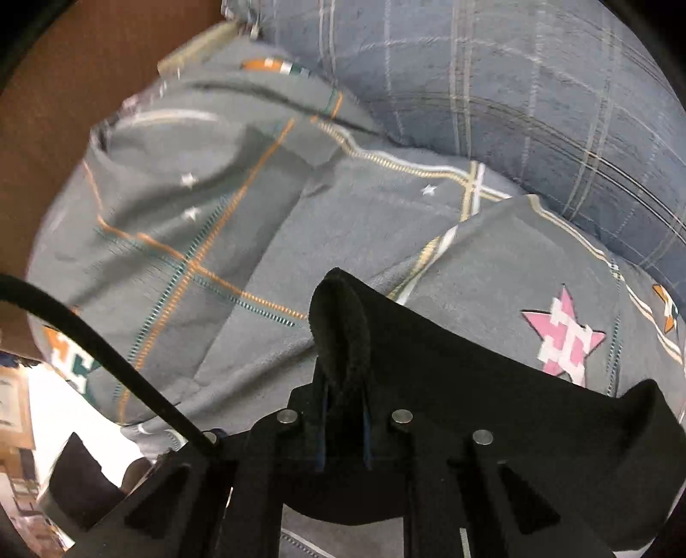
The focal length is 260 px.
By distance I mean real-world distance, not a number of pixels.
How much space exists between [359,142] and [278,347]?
242mm

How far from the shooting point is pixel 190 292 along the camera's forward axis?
21.3 centimetres

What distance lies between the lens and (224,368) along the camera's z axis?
0.210 metres

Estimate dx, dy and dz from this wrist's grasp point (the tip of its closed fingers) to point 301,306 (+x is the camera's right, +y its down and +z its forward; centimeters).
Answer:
(-3.3, -2.7, 9.3)

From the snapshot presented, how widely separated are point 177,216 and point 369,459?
0.229 metres

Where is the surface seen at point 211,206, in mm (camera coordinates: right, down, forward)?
(-115, -80, 210)

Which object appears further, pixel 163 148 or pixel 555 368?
pixel 163 148

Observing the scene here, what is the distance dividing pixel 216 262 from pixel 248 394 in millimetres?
121

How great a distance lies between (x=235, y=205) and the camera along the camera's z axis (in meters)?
0.224

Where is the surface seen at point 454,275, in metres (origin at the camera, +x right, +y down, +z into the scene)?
(0.093, -0.016, 0.200)

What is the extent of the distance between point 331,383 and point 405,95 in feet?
0.983

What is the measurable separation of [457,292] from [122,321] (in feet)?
0.940

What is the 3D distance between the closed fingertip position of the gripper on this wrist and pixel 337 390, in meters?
0.039

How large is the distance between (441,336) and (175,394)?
23.2 cm

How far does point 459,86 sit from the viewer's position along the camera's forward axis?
18.7 centimetres

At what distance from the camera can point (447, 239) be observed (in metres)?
0.201

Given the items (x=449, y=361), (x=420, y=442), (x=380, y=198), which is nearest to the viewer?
(x=420, y=442)

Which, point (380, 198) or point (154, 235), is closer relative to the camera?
point (154, 235)

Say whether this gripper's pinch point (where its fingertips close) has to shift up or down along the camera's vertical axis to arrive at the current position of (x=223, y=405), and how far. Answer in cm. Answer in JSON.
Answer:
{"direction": "down", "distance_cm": 5.8}

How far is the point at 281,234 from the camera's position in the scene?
0.256 metres

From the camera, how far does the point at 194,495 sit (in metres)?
0.043

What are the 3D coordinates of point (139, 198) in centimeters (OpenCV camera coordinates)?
(-17.3, -8.4, 17.0)

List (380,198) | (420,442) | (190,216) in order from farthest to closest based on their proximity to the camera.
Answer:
(380,198), (190,216), (420,442)

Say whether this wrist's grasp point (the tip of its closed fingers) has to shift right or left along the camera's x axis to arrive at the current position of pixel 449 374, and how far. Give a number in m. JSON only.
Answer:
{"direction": "right", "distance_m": 0.063}

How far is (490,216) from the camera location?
0.212m

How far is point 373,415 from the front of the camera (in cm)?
7.7
